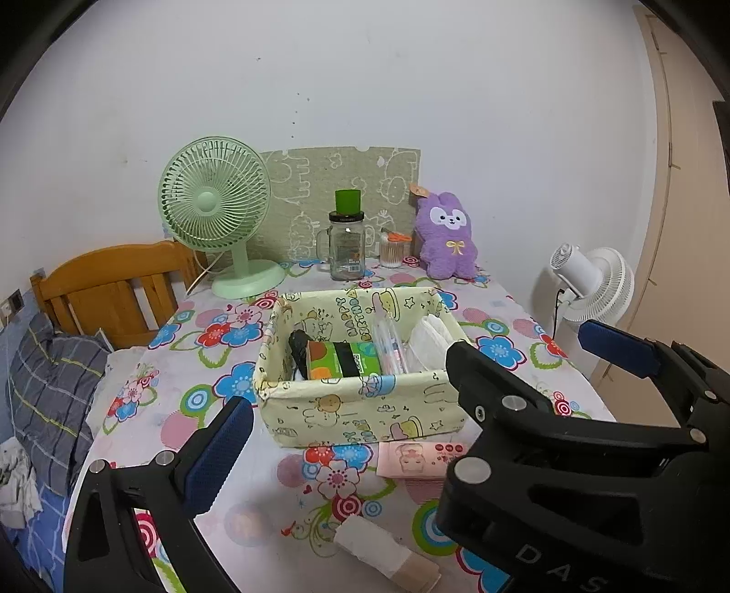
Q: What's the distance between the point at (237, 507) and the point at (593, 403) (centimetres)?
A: about 45.3cm
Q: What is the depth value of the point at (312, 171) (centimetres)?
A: about 58.8cm
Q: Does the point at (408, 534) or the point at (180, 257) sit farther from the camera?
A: the point at (180, 257)
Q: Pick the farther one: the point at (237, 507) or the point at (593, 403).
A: the point at (593, 403)
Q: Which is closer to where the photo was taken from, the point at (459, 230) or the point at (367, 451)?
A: the point at (367, 451)
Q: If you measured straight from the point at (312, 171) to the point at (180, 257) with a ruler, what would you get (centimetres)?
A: about 40.2cm
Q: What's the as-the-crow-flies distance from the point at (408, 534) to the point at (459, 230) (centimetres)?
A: about 57.9cm
